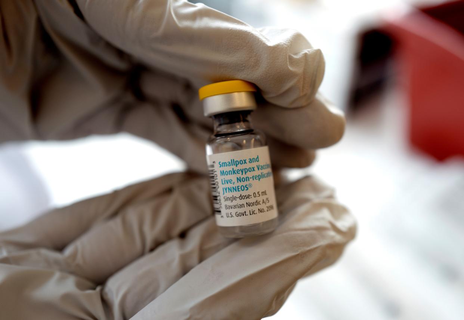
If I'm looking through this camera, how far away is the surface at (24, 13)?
4.5 inches
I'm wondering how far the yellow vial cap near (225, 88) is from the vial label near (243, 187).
1.0 inches
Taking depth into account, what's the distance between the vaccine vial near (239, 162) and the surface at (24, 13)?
2.8 inches
